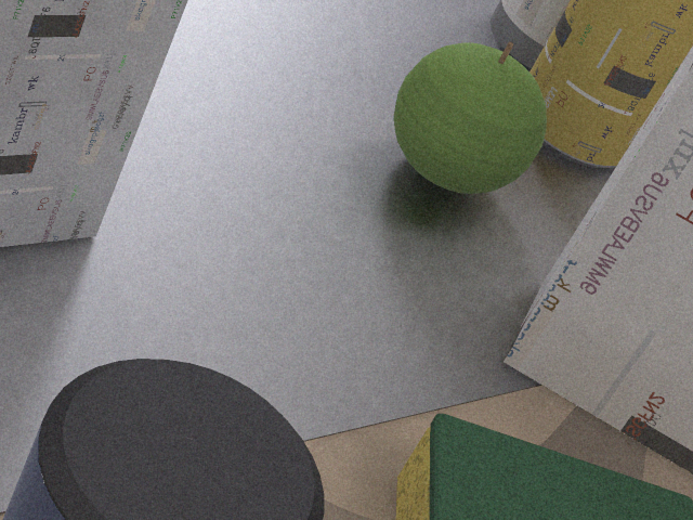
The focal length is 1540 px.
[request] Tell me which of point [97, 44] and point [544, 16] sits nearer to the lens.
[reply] Point [97, 44], by the look of it.
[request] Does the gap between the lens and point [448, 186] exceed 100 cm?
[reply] no
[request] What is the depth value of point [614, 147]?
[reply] Maybe 74.9 cm.
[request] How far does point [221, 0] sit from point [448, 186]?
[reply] The distance is about 15.4 cm.
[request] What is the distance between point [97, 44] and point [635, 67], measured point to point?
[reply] I'd say 30.6 cm.
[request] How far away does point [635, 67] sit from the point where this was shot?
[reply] Somewhere near 71.9 cm.
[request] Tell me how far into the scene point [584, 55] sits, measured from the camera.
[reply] It's about 72.6 cm away.
